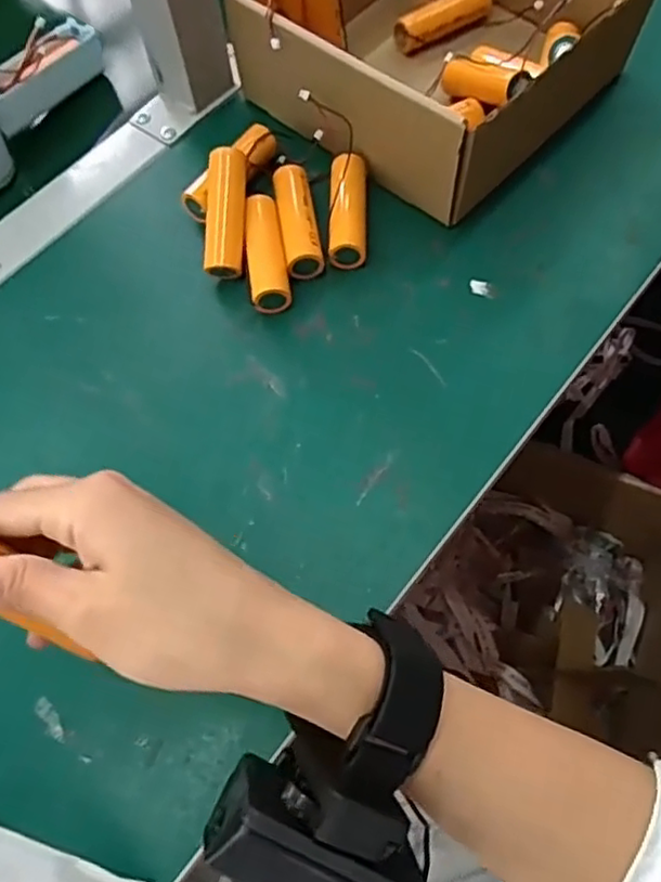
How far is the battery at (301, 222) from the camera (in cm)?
40.7
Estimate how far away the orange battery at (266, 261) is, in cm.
39.7
